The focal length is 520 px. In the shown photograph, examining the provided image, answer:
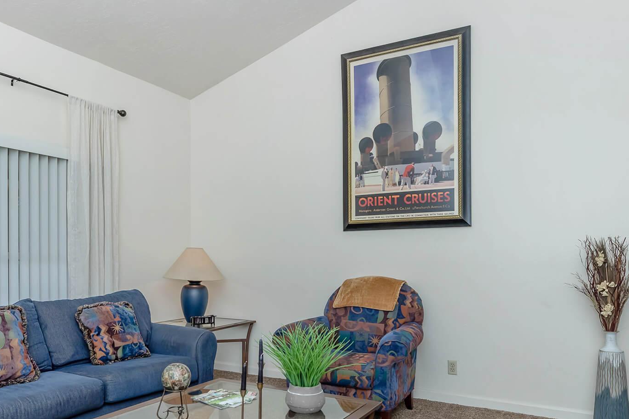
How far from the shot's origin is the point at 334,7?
4.44m

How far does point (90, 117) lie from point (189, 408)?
2660mm

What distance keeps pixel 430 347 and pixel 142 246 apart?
259 cm

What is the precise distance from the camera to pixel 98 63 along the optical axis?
4.25 m

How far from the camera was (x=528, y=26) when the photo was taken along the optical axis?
380 cm

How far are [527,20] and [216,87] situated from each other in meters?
2.74

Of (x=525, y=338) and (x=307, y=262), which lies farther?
(x=307, y=262)

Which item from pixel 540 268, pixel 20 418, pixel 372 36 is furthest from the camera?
pixel 372 36

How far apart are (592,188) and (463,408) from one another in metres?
1.75

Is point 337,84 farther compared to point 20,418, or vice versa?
point 337,84

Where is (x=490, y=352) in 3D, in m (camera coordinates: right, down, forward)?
(1.27, 1.05, 3.72)

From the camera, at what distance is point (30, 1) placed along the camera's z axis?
3394 mm

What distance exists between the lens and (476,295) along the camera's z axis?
12.5 ft

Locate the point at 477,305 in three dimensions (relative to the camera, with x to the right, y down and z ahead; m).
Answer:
(1.19, 0.72, 3.79)

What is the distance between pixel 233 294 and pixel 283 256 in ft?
2.20

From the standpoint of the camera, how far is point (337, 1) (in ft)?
14.3

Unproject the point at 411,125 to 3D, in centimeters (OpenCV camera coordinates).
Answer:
(73, -63, 409)

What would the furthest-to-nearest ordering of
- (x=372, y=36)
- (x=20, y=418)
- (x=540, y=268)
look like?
(x=372, y=36), (x=540, y=268), (x=20, y=418)

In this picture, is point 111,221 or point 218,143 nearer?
point 111,221

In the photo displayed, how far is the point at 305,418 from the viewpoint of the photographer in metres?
2.21

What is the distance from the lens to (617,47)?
11.6ft

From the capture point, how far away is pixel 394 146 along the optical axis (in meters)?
4.14

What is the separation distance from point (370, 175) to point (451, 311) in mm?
1229
